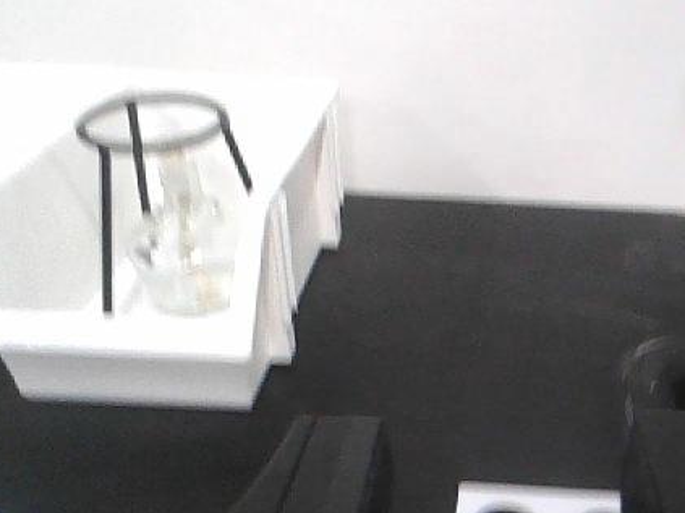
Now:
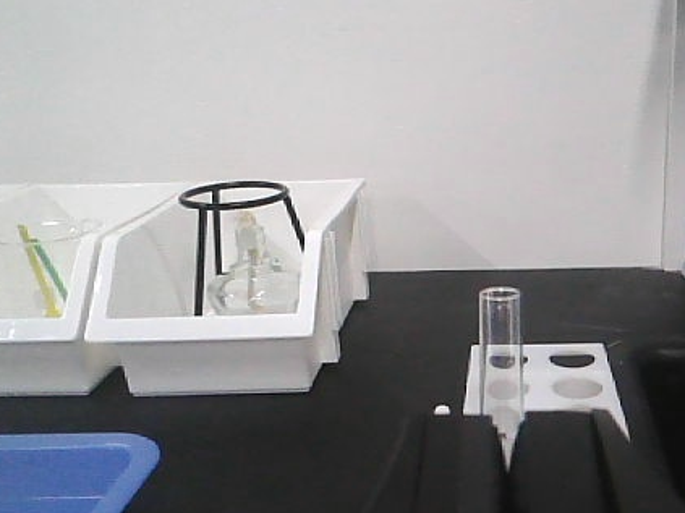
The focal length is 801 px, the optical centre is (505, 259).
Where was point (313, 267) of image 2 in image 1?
[250, 263]
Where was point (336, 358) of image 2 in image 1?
[289, 356]
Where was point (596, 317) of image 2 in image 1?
[621, 297]
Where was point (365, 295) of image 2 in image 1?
[334, 239]
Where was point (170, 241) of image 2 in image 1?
[76, 177]
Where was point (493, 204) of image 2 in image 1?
[502, 119]
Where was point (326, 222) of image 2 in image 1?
[273, 188]
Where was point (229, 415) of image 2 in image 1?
[144, 442]
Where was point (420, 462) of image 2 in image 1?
on the gripper
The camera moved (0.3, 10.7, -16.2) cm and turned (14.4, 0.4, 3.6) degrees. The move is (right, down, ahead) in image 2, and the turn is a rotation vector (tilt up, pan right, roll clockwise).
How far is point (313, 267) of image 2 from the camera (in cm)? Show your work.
Same point in image 1: (250, 263)
Lens distortion: small
Without the rotation = (250, 263) rotated by (-14.4, -0.4, -3.6) degrees = (242, 486)
Disparity in y = 486 - 267 = 219 px
Pixels from centre = 486 - 259 = 227 px
Depth = (focal length × move down - pixels from centre × move ahead) / disparity = (801 × 10.7 - 227 × (-16.2)) / 219 = (8570.7 - (-3677.4)) / 219 = 12248.1 / 219 = 55.9 cm
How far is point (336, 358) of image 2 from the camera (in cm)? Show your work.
Same point in image 1: (289, 356)
Lens distortion: small
Without the rotation = (289, 356) rotated by (-14.4, -0.4, -3.6) degrees = (282, 587)
Disparity in y = 587 - 358 = 229 px
Pixels from centre = 587 - 259 = 328 px
Depth = (focal length × move down - pixels from centre × move ahead) / disparity = (801 × 10.7 - 328 × (-16.2)) / 229 = (8570.7 - (-5313.6)) / 229 = 13884.3 / 229 = 60.6 cm
